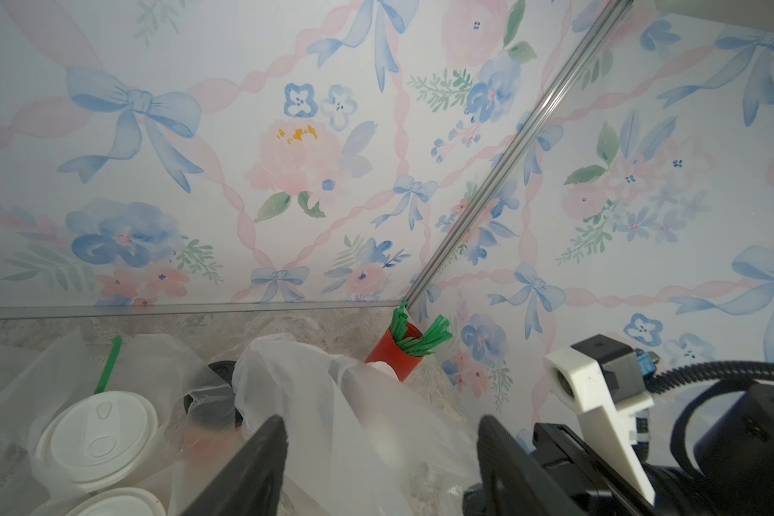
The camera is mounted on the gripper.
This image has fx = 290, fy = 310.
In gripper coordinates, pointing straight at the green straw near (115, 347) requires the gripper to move down.
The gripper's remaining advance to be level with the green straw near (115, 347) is 18.2 centimeters.
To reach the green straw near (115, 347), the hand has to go left.
